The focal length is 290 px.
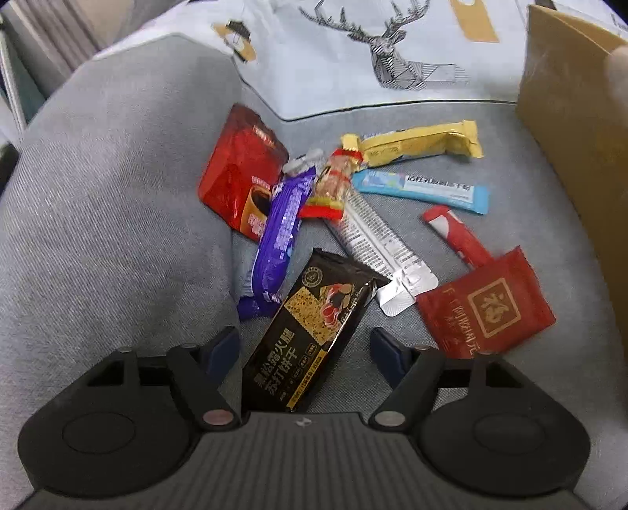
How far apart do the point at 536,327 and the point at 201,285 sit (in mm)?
206

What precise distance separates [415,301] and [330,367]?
0.221 feet

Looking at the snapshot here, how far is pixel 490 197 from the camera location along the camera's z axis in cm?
19.6

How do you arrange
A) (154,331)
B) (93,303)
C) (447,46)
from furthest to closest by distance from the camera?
(447,46) → (154,331) → (93,303)

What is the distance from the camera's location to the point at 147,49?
6.15 inches

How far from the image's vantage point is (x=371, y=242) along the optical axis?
20.1 centimetres

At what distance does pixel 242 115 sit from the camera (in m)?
0.226

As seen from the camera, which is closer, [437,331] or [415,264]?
[437,331]

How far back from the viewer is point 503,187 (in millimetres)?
197

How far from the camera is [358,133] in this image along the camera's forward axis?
263 mm

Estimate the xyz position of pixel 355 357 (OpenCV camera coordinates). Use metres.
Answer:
(0.030, 0.058, 0.170)

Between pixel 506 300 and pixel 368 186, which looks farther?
pixel 368 186

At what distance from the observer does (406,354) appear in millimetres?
103

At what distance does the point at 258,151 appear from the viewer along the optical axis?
230 mm

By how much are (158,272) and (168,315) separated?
2.1cm

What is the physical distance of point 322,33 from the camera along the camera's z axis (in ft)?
1.033

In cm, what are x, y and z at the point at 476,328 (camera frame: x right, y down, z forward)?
(10.4, 4.0, 15.4)

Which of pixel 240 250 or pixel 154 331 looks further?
pixel 240 250

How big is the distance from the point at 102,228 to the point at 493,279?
0.219 meters

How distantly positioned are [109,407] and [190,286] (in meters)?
0.094

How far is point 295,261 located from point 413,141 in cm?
13.6

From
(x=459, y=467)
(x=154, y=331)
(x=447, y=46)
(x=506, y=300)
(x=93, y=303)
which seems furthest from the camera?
(x=447, y=46)

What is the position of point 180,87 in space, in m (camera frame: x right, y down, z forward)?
(-0.084, -0.117, 0.156)
